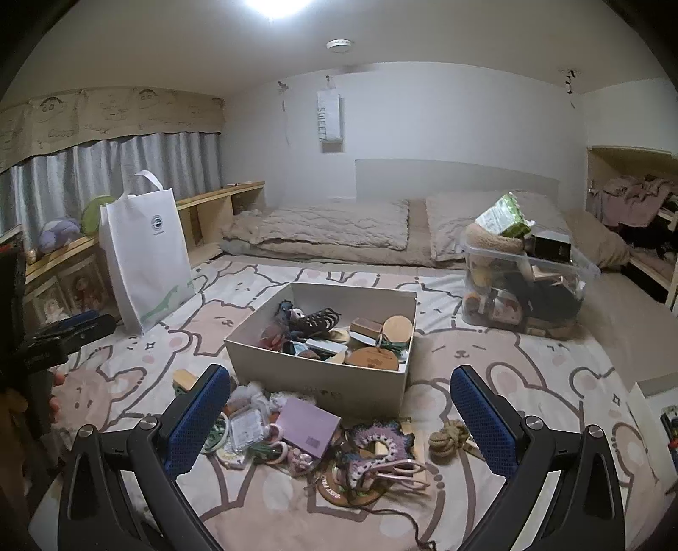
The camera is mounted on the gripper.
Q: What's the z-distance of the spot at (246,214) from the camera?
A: Its depth is about 130.0 cm.
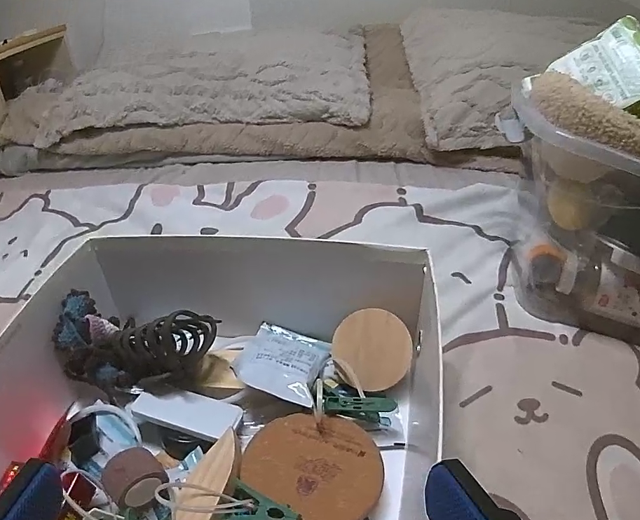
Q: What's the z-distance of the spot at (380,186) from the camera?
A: Its depth is about 63.3 cm.
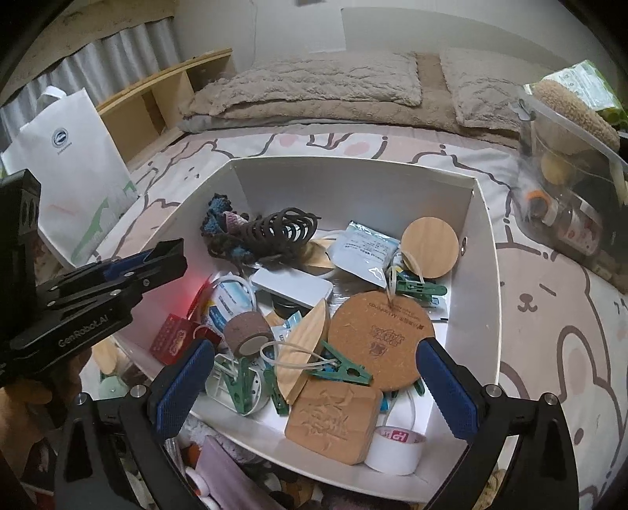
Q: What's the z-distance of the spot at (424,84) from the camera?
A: Its depth is about 55.1 cm.
